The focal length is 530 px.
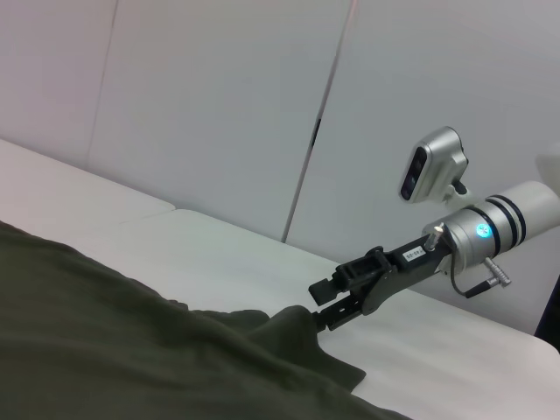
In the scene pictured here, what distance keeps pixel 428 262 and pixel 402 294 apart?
25.4 cm

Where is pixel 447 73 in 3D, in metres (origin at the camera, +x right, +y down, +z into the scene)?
(0.236, -0.190, 0.730)

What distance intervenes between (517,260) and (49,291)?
1.998ft

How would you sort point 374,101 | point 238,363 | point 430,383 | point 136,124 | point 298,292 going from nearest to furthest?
point 238,363 → point 430,383 → point 298,292 → point 374,101 → point 136,124

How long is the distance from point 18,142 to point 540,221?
864 mm

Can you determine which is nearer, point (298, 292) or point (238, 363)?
point (238, 363)

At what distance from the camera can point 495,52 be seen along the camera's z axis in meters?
0.707

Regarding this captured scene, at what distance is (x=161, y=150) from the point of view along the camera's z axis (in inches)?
35.27

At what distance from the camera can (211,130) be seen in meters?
0.860

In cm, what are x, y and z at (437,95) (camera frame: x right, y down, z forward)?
(22.6, -16.2, 73.9)

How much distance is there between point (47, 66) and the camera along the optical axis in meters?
0.936

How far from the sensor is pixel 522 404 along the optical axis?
20.59 inches

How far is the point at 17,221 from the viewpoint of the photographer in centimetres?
62.2

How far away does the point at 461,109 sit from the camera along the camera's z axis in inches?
28.86

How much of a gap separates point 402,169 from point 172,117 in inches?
14.91

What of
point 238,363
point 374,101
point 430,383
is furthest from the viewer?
point 374,101

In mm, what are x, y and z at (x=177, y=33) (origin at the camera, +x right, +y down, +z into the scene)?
(-153, -285, 849)

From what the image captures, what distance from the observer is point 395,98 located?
758 millimetres

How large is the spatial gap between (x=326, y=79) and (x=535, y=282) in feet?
1.355

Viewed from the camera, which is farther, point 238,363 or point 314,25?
point 314,25

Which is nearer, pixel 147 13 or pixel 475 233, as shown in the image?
pixel 475 233

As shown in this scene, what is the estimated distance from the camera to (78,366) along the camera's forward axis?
14.81 inches

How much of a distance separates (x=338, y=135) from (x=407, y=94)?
11.3cm
